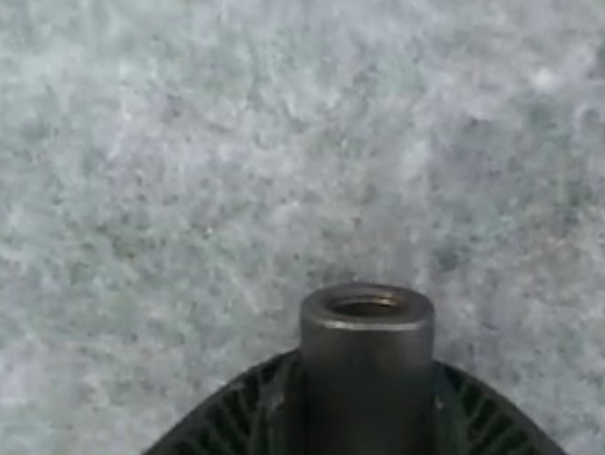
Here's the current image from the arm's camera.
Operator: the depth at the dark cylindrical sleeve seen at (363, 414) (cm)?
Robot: 11.1 centimeters
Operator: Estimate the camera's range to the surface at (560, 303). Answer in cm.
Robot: 12.7 centimeters
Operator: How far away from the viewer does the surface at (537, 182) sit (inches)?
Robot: 4.9 inches
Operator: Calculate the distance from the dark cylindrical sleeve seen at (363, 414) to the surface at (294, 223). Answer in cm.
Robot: 3.2 centimeters
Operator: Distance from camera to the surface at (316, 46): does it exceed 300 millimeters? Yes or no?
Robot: No
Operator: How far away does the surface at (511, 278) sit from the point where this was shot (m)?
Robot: 0.127 meters
